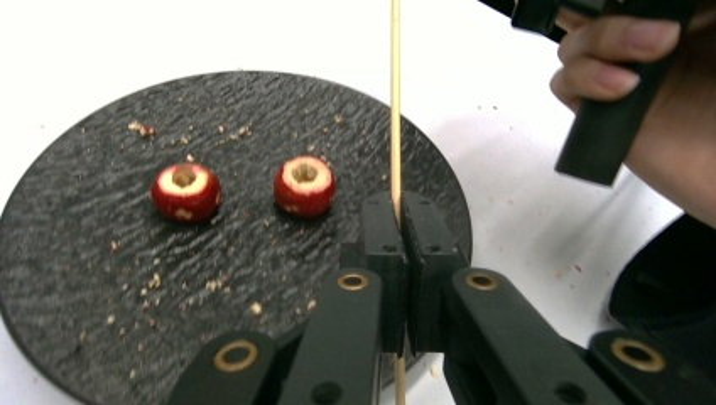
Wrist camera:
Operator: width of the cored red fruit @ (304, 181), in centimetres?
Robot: 3.0
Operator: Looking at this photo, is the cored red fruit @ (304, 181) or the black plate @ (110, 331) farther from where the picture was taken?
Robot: cored red fruit
